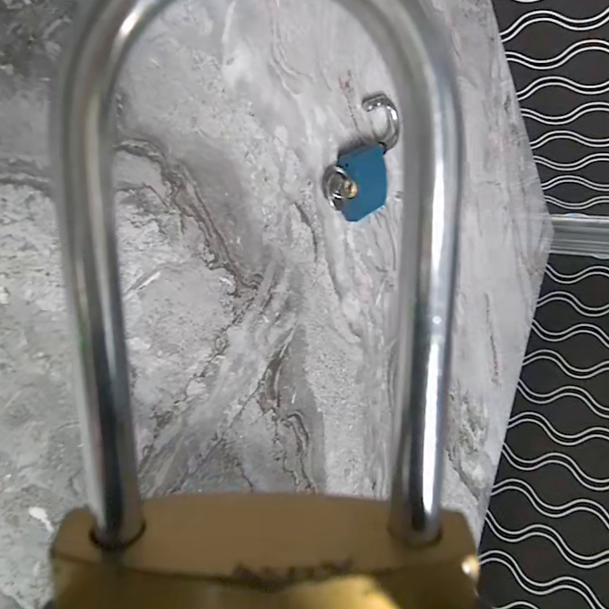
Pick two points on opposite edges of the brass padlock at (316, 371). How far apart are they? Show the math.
Physical size ~ 4.5 cm
Edges: (79, 371), (447, 371)
Apparent size = 447 - 79 = 368 px
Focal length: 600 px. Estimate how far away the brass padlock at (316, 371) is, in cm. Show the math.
Distance = focal length * physical size / apparent size = 600 * 4.5 / 368 = 7.3 cm
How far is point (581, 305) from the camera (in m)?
0.799
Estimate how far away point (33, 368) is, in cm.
21.3
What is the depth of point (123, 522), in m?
0.079
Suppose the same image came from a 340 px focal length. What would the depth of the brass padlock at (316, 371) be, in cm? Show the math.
Distance = focal length * physical size / apparent size = 340 * 4.5 / 368 = 4.2 cm
